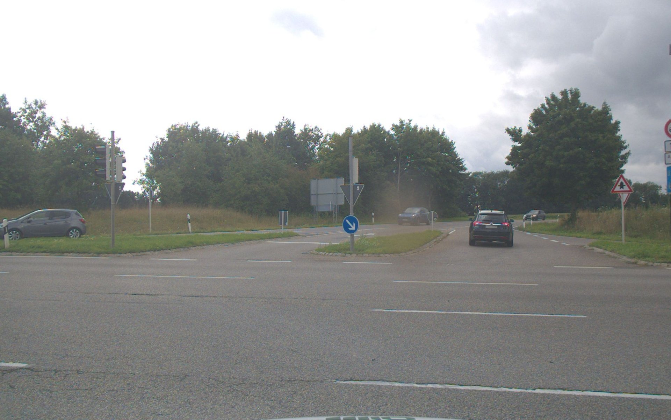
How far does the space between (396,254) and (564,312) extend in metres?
10.4

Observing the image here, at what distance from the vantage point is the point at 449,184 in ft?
257

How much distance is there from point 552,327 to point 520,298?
234cm

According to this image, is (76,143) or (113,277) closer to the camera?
(113,277)

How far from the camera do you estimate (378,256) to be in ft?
59.4

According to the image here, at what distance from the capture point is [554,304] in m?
9.02

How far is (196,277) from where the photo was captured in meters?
12.6

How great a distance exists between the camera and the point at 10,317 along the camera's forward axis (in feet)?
26.1

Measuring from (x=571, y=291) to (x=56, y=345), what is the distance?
8.37 m

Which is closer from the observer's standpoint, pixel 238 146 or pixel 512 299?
pixel 512 299

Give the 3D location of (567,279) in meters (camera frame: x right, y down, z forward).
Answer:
(4.73, 1.45, 11.77)

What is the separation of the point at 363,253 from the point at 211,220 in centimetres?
2667

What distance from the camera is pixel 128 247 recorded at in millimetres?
19218

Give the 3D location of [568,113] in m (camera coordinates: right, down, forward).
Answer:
(18.53, -7.24, 46.06)

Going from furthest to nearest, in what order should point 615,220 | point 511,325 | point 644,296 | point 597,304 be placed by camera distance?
1. point 615,220
2. point 644,296
3. point 597,304
4. point 511,325

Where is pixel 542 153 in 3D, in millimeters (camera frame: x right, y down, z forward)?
(16194, -4059, 45246)

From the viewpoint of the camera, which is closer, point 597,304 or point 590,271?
point 597,304

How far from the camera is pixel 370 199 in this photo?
62.3 metres

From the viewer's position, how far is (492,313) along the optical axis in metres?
8.14

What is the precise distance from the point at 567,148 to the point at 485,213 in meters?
25.3

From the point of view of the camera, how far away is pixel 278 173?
5225cm

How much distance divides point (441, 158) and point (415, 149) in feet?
14.9

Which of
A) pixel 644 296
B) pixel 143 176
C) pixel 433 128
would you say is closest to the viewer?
pixel 644 296
